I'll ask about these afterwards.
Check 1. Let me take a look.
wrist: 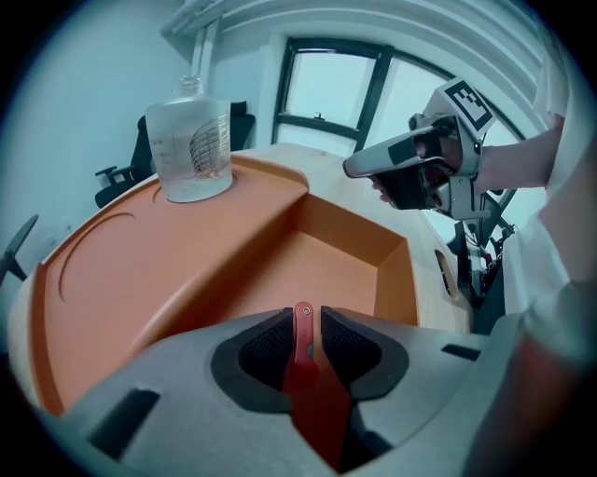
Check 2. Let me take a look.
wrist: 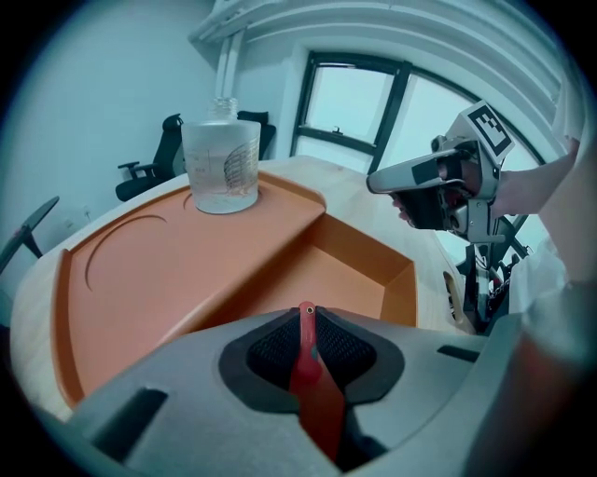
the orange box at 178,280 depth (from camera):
2.5in
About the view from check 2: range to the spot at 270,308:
5.0in
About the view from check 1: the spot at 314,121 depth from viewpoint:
44.7in
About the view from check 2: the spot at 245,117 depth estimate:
41.9in
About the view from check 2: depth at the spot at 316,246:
7.5in
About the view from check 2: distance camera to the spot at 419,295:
6.7in
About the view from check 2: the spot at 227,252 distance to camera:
3.4in
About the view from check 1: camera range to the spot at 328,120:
44.0in
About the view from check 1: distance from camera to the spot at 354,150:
43.8in
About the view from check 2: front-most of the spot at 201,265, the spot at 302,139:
the spot at 201,265
